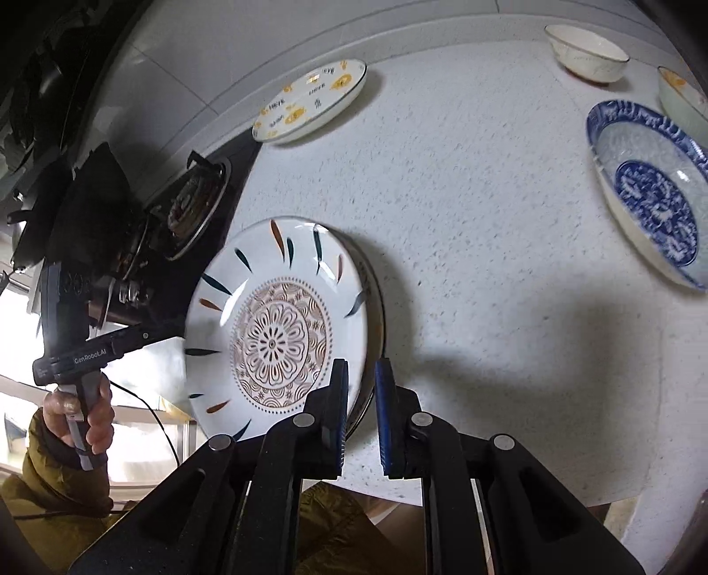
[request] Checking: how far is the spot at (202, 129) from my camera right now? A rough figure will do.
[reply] 49 cm
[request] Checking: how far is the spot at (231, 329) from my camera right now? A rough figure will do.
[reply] 20 cm
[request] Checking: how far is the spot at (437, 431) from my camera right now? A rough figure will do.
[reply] 7 cm
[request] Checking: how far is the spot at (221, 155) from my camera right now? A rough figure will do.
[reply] 44 cm
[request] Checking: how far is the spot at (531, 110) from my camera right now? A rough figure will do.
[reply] 17 cm
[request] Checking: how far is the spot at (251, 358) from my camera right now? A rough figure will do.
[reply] 19 cm
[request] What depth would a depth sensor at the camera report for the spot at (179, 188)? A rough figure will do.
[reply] 53 cm
